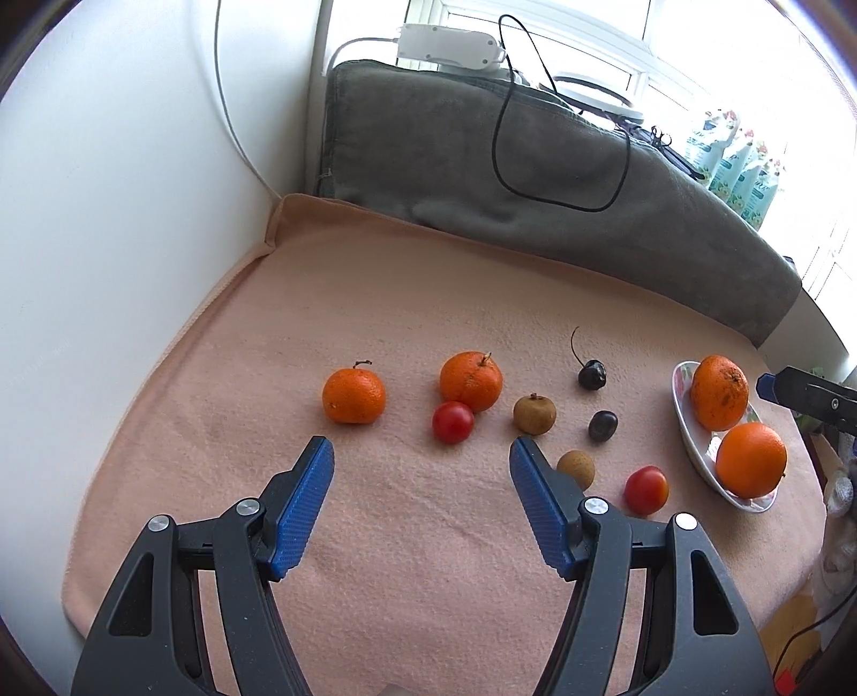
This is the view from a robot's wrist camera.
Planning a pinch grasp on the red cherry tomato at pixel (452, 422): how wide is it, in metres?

0.024

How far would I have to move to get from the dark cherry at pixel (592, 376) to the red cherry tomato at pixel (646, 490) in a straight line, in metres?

0.105

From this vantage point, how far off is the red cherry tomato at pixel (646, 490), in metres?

0.162

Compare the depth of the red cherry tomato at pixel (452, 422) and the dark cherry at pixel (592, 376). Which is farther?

dark cherry

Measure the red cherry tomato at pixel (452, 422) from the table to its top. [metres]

0.016

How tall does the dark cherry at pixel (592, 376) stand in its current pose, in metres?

0.018

